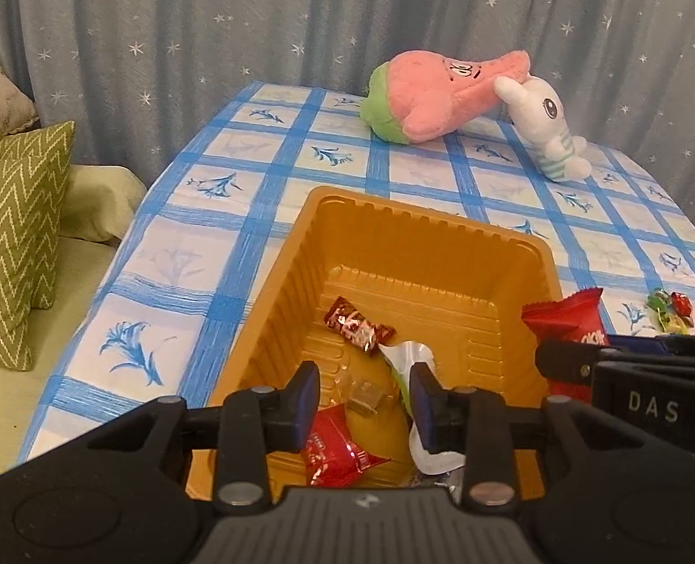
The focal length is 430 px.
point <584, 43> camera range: 24.9 inches
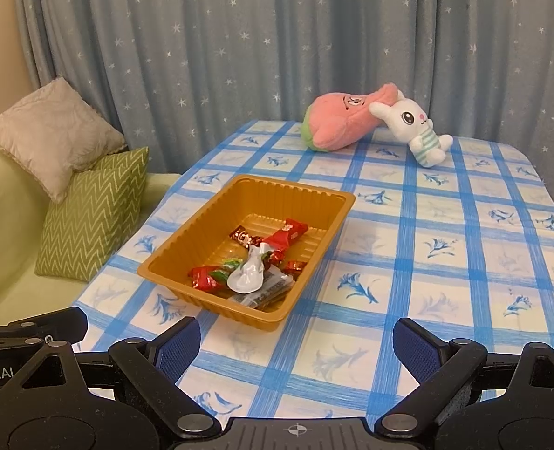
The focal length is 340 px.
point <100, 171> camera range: 41.4 inches
